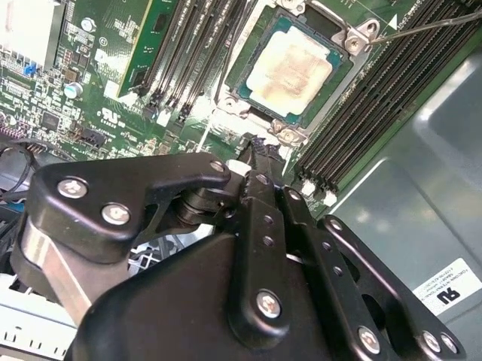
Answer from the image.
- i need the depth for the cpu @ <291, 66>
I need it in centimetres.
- ~18.2 cm
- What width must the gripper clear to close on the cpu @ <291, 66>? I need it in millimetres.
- ~44 mm
